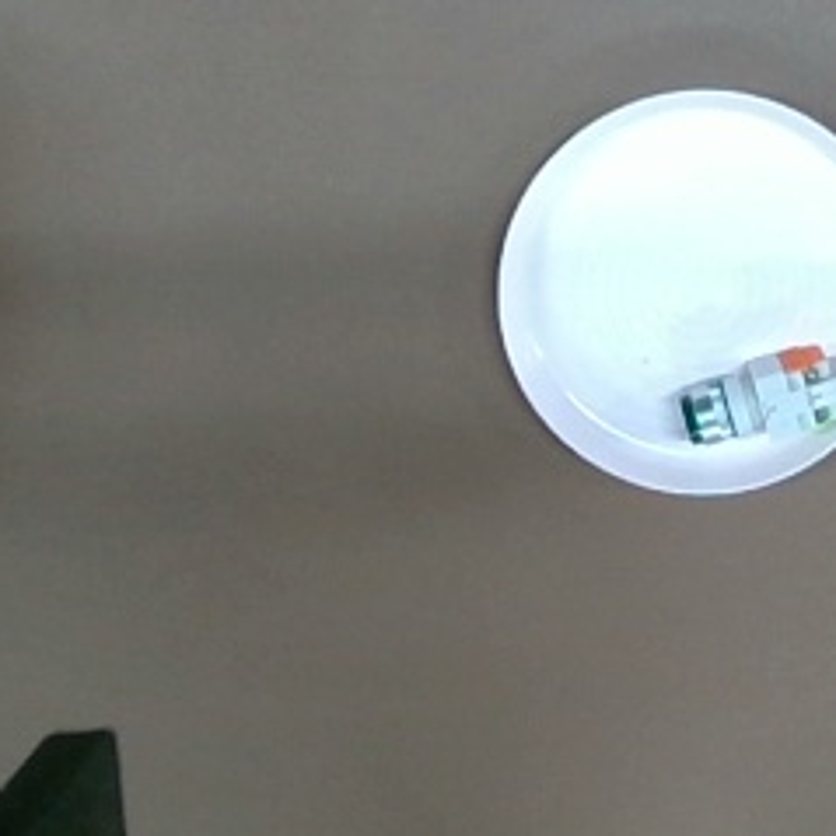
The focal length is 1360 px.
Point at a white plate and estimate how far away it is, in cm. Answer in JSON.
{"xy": [638, 288], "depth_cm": 62.2}
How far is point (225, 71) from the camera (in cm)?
61.9
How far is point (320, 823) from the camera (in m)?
0.67
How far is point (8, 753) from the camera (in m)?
0.67
